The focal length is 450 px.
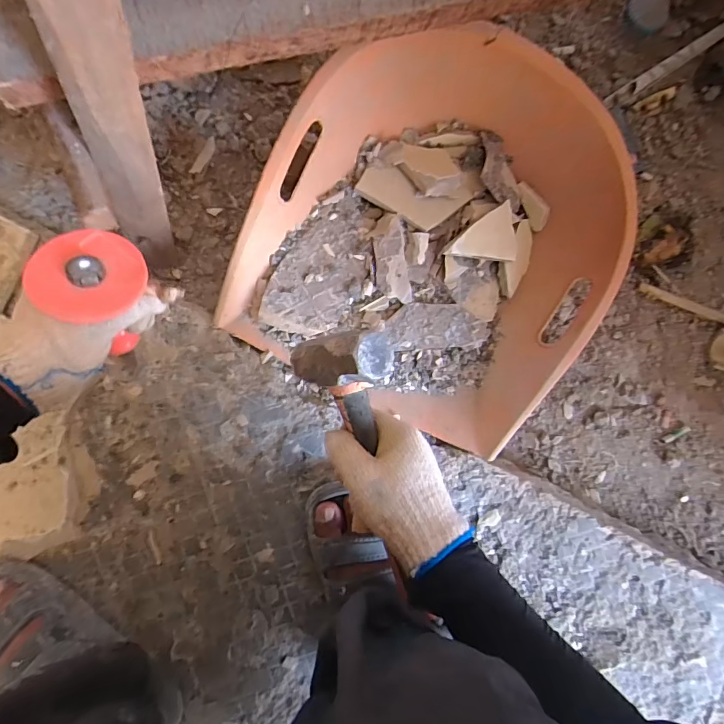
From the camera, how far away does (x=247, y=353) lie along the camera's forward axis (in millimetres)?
506

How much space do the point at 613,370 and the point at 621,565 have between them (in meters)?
0.26

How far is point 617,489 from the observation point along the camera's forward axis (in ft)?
2.19

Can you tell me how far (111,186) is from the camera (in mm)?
423

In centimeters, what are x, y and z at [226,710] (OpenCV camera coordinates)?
(-16.1, 41.2, 52.9)

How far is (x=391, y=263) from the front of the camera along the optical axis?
54.3cm

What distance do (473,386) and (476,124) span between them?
0.33 metres

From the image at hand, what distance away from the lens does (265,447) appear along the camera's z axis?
1.665 feet

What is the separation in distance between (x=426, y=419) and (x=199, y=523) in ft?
0.95

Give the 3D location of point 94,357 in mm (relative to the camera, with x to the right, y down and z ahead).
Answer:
(-199, -3, 333)

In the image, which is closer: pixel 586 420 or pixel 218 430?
pixel 218 430

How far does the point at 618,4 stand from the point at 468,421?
2.019 feet

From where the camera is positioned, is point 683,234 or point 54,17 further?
point 683,234

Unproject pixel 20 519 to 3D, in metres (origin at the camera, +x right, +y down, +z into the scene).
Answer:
(-0.366, 0.168, 0.479)

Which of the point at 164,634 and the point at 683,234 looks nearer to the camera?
the point at 164,634

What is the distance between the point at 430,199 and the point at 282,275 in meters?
0.20

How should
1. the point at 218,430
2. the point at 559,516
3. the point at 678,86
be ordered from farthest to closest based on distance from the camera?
1. the point at 678,86
2. the point at 559,516
3. the point at 218,430

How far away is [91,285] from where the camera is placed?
320 millimetres

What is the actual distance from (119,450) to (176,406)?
78 mm

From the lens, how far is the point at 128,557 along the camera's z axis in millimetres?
500

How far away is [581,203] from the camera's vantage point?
0.54 metres

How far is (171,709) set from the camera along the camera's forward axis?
507 mm

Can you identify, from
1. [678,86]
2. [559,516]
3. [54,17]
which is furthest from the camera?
[678,86]
